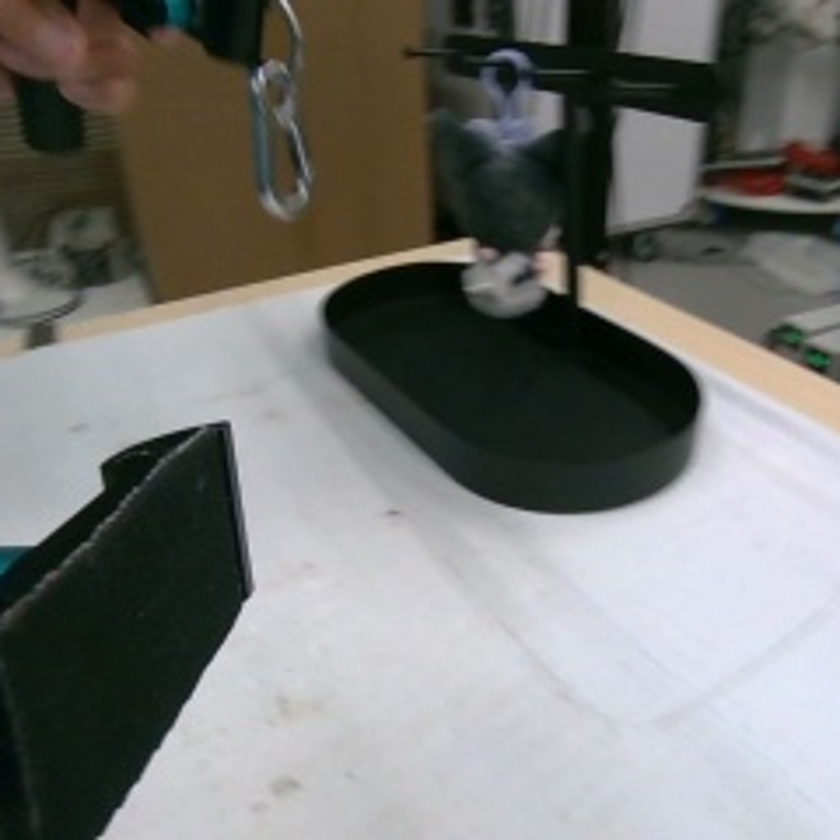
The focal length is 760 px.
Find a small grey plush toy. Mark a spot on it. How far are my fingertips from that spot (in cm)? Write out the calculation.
Where the fingertips would meet: pixel (586, 463), depth ≈ 11.2 cm
Small grey plush toy: pixel (495, 169), depth ≈ 45.0 cm
Forward = object depth - fingertip depth = 45.0 - 11.2 = 33.8 cm
Right of the fingertips ≈ -2.7 cm
Down from the fingertips ≈ -15.3 cm
Distance = √(forward² + right² + down²) = √(33.8² + (-2.7)² + (-15.3)²) = 37.2 cm
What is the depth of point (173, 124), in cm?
176.3
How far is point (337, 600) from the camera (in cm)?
32.5
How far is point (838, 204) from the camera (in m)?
2.676
